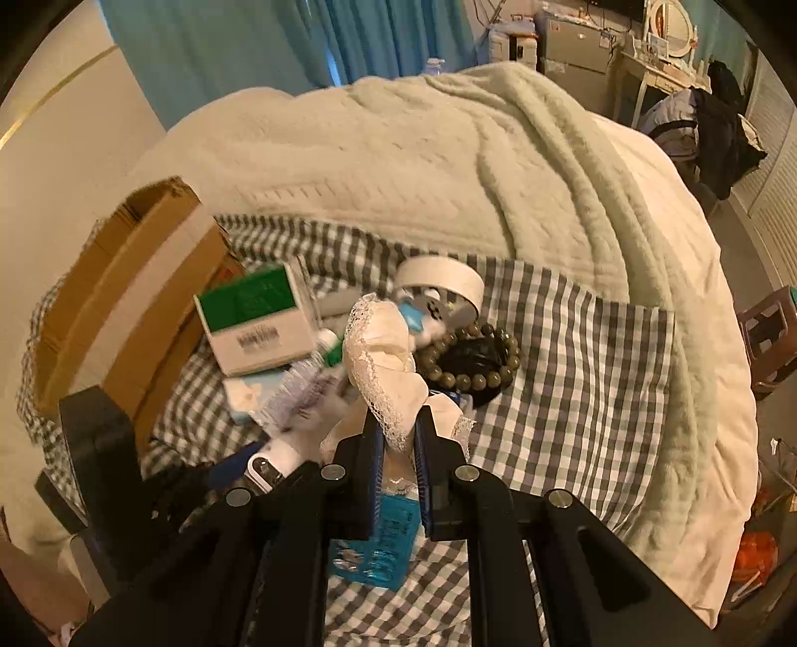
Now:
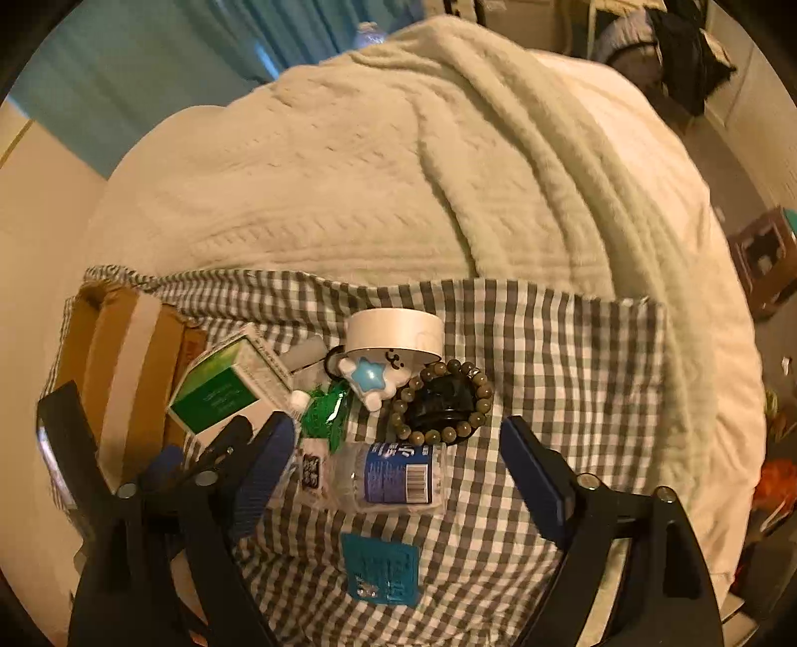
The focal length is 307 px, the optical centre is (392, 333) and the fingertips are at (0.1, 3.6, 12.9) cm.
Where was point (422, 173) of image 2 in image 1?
[477, 179]
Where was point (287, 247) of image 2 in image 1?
[346, 207]
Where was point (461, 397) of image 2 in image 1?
[491, 355]
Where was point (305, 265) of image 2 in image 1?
[361, 225]
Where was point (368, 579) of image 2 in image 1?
[352, 544]
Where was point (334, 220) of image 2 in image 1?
[395, 193]
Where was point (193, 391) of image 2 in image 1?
[229, 289]
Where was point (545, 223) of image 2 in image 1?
[577, 236]
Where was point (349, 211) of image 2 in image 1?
[410, 190]
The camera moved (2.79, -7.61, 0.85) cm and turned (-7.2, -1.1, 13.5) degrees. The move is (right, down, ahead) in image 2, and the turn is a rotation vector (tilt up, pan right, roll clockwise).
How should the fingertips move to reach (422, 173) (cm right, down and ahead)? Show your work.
In image 1: (477, 179)
Lens distortion: too large to triangulate
Depth ≈ 28.2 cm
Right of the camera ≈ 3.1 cm
Down from the camera ≈ -16.4 cm
From the fingertips = (right, down, depth) - fingertips = (3.1, -16.4, 28.2) - (0.1, 3.6, 12.9) = (3.0, -20.0, 15.3) cm
Between the fingers? no
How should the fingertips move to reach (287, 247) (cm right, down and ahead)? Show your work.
In image 1: (346, 207)
Lens distortion: small
Corrected for the turn = (346, 207) rotated by (7.2, 1.1, -13.5) degrees = (315, 175)
Shift in y = 175 - 247 = -72 px
Pixels from centre = 175 - 333 = -158 px
Depth = (focal length × move down - pixels from centre × move ahead) / shift = (307 × (-7.61) - (-158) × 0.85) / (-72) = (-2336.27 - (-134.3)) / (-72) = -2201.97 / (-72) = 30.6 cm
Right of the camera ≈ -11.3 cm
Down from the camera ≈ -9.2 cm
From the fingertips = (right, down, depth) - fingertips = (-11.3, -9.2, 30.6) - (0.1, 3.6, 12.9) = (-11.4, -12.8, 17.7) cm
Between the fingers? no
